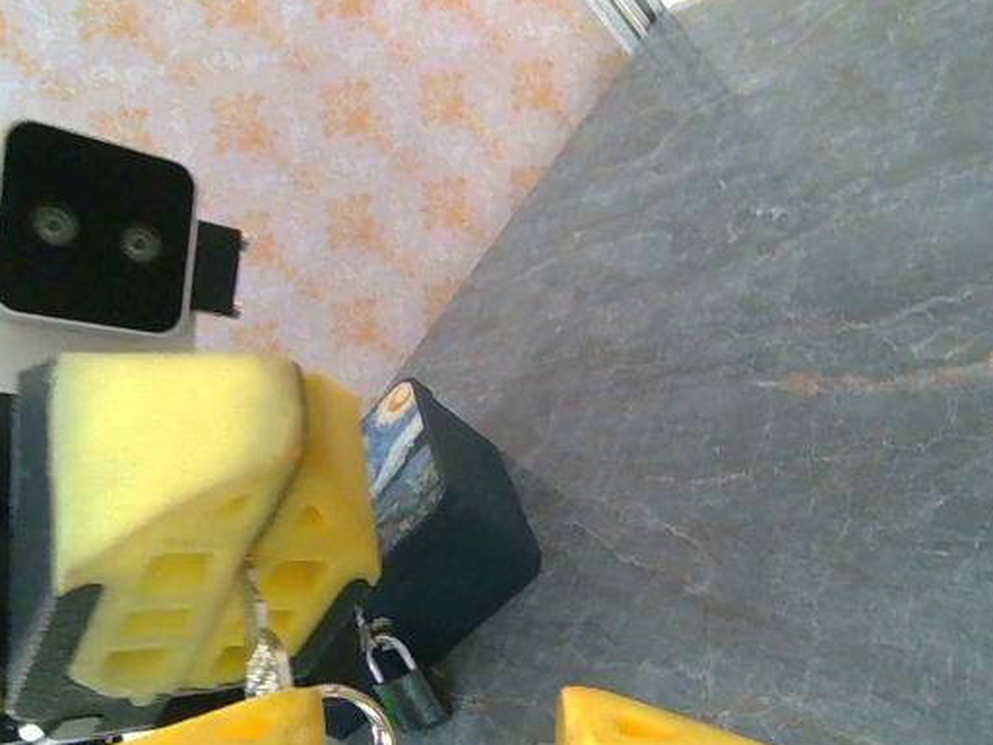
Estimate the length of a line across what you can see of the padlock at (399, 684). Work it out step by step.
Actual span ≈ 5.1 cm
Edges: (370, 643), (430, 727)
Span in pixels = sqrt((430 - 370)^2 + (727 - 643)^2) = 103 px
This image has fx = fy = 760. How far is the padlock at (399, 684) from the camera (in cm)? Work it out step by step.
Distance from the camera = focal length * actual span / span in pixels = 760 * 5.1 / 103 = 37.6 cm
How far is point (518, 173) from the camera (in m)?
0.741
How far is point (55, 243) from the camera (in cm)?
16.3
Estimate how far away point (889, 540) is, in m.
0.264
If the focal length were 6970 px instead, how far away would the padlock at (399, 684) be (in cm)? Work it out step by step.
Distance from the camera = focal length * actual span / span in pixels = 6970 * 5.1 / 103 = 345.1 cm
